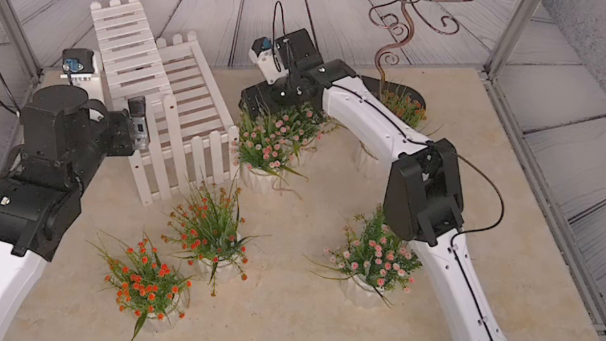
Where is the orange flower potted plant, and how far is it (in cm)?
(144, 289), 72.2 cm
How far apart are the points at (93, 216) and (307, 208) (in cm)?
43.1
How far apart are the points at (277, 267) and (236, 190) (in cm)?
16.8
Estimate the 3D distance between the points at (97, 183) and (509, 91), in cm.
101.9
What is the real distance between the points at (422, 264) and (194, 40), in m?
0.656
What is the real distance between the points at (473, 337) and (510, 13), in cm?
78.7
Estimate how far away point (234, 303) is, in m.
0.863
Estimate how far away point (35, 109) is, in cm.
48.4
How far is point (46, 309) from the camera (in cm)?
86.0
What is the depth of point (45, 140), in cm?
48.5
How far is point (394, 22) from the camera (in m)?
0.865
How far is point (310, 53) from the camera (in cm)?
84.0
